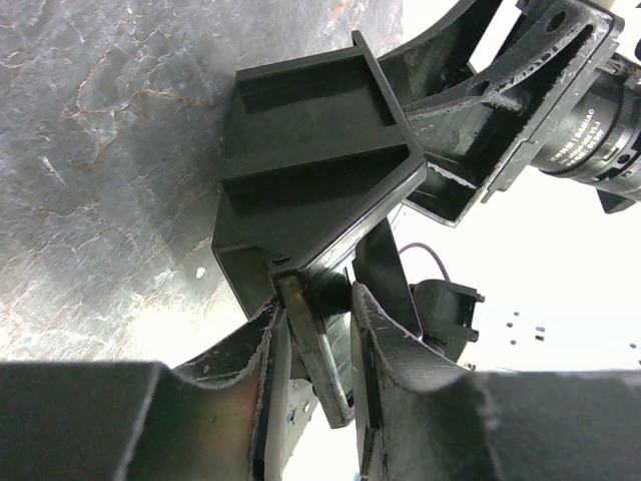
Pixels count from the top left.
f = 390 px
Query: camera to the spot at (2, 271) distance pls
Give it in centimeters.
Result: 13.6 centimeters, roughly.
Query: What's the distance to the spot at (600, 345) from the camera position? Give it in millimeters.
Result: Estimated at 396 millimeters.
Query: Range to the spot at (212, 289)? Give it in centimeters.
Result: I'd estimate 24.9 centimeters.
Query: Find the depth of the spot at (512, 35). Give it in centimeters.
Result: The depth is 21.0 centimeters.
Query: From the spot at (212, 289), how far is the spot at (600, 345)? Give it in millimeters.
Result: I'd say 388 millimeters.
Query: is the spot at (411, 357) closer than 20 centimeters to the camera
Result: Yes.
